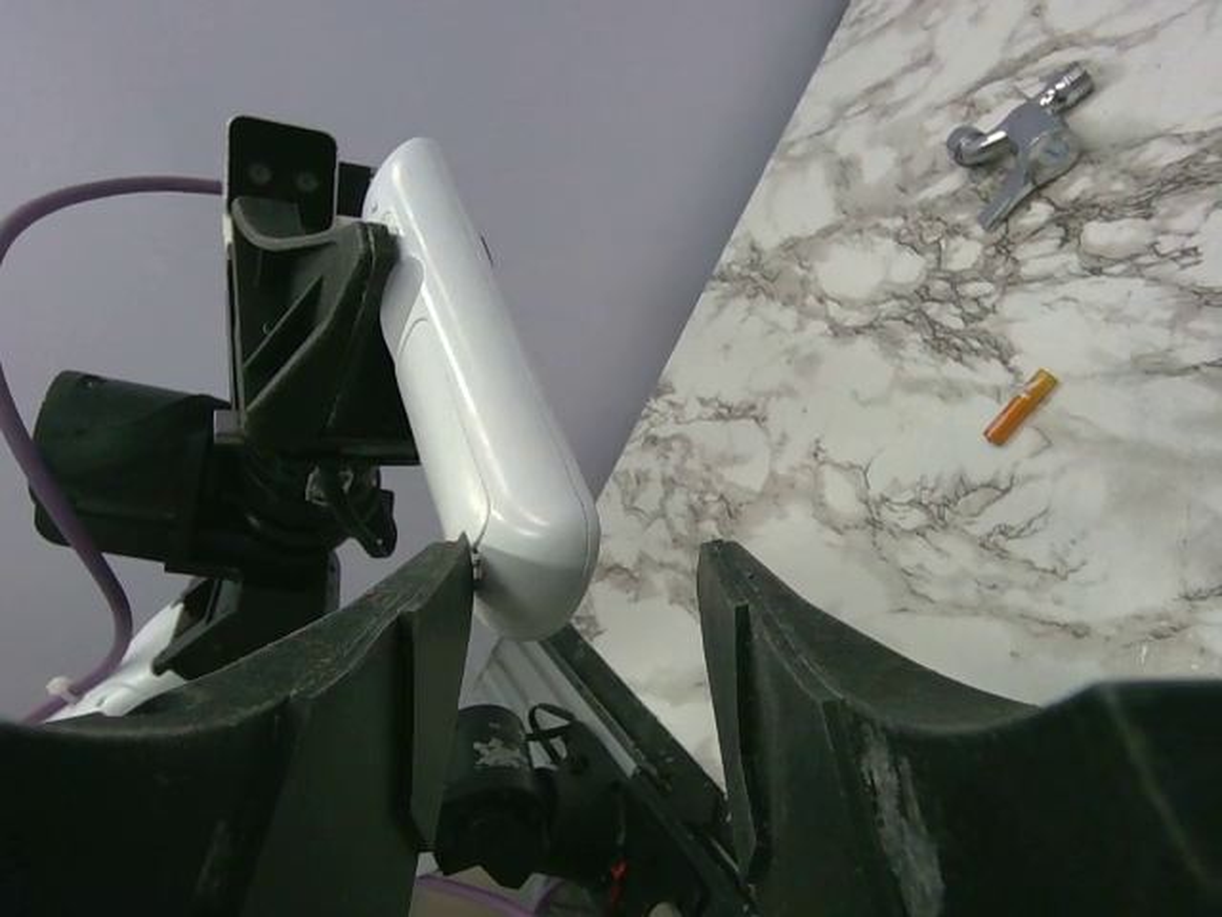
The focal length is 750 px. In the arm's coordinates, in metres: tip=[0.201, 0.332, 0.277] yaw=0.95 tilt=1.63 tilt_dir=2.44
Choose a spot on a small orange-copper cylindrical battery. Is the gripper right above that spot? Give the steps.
Small orange-copper cylindrical battery: pixel (1041, 383)
Where the gripper would land: (585, 561)
Error right in the picture ≈ 0.046 m
Error up in the picture ≈ 0.202 m
Picture right, in the arm's axes = (cos(yaw), sin(yaw)) = (cos(0.95), sin(0.95)) = (0.582, 0.813)
Picture up, in the arm's axes = (-sin(yaw), cos(yaw)) = (-0.813, 0.582)
Move = error right · picture right + error up · picture up = 0.046 · (0.582, 0.813) + 0.202 · (-0.813, 0.582) = (-0.137, 0.155) m
Goal = tip + move = (0.201, 0.332) + (-0.137, 0.155) = (0.064, 0.487) m
Distance to move = √((-0.137)² + 0.155²) = 0.207 m
Lined up (within 0.02 m)? 0.207 ≥ 0.02, so no
